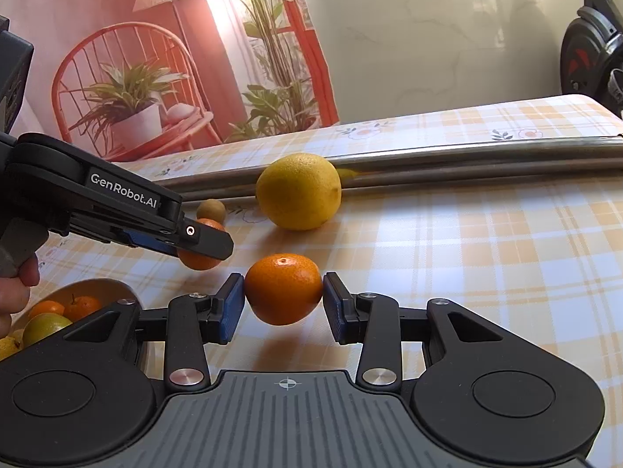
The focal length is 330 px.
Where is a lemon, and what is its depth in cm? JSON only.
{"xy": [297, 191], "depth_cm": 21.9}
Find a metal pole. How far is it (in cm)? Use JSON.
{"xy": [480, 161], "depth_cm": 21.1}
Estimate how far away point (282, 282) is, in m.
0.13
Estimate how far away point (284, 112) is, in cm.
107.8
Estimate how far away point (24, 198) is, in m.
0.11
